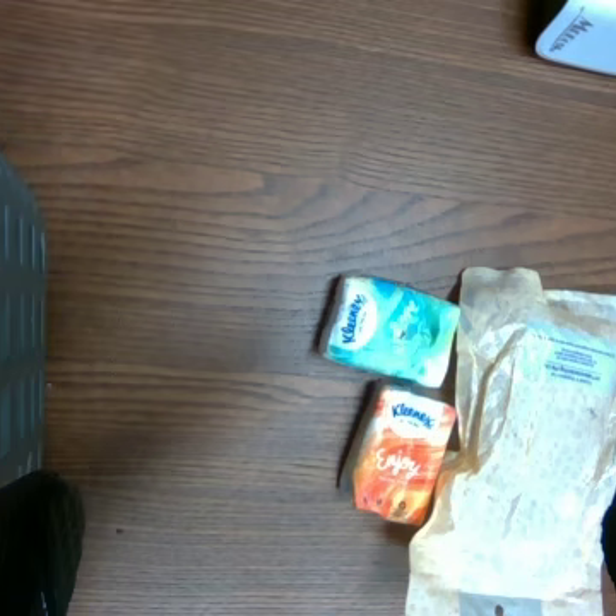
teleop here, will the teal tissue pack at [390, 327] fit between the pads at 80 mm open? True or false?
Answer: True
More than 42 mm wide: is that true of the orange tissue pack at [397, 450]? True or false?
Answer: True
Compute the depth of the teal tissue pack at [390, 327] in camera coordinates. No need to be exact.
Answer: 328 mm
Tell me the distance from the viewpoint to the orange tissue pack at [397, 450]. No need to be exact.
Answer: 332 mm
